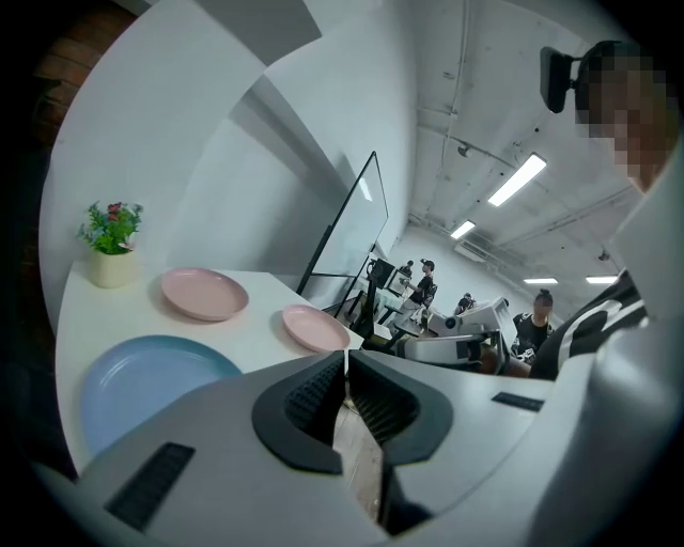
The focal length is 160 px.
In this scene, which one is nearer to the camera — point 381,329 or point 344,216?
point 344,216

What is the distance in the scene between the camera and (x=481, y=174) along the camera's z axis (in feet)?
6.621

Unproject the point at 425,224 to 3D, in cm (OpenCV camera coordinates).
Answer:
(253.4, -150.1, 467.0)

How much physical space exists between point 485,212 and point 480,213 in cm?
16.9

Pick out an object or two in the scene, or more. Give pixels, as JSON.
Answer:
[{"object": "blue plate", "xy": [144, 378]}]

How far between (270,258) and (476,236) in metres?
5.361

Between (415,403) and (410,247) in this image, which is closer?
(415,403)

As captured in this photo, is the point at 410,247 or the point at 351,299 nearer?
the point at 351,299

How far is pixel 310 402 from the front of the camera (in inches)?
2.58

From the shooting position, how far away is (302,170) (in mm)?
901

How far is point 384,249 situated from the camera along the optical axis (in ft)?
12.371

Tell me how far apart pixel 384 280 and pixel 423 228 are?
298.9cm

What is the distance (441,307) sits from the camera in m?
4.391

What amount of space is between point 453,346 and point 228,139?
0.920 m

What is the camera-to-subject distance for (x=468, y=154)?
4.952ft

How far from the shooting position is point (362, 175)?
0.949 meters

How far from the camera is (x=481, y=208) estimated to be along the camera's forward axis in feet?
9.323

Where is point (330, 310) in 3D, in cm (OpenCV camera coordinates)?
(-25.0, 65.6, 273.7)
